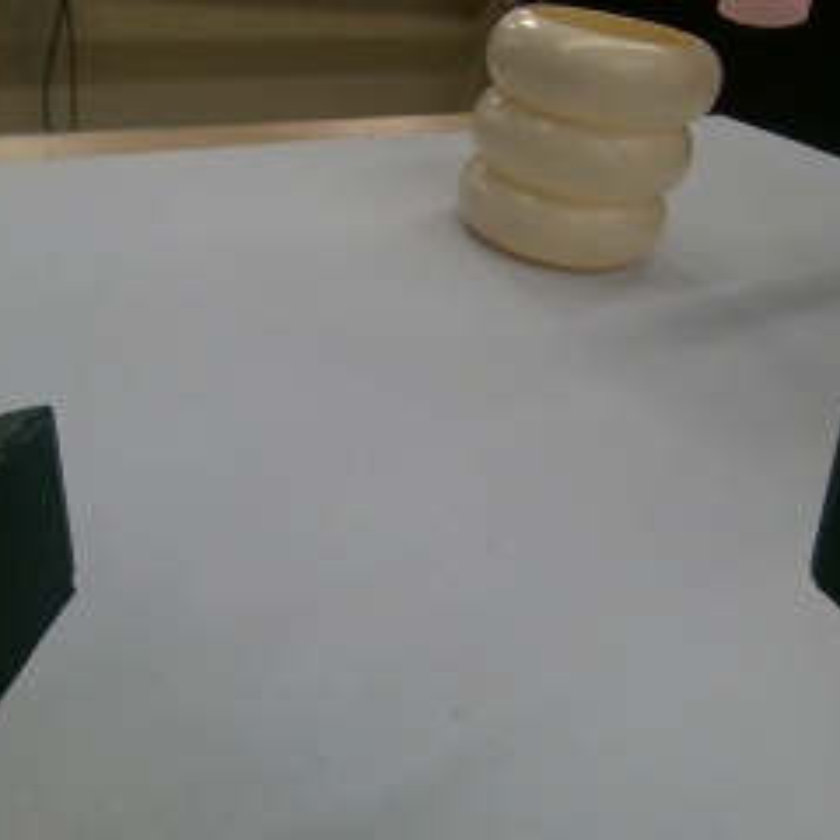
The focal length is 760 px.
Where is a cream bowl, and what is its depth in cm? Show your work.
Position in the image: (600, 68)
Edges: (488, 42), (716, 95)
Apparent size = √((716 - 488)² + (95 - 42)²) = 234 px
Real size ≈ 9.9 cm
Distance = focal length · real size / apparent size = 760 · 9.9 / 234 = 32.2 cm
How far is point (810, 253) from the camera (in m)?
0.426
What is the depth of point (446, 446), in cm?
23.8
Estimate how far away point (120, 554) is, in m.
0.185
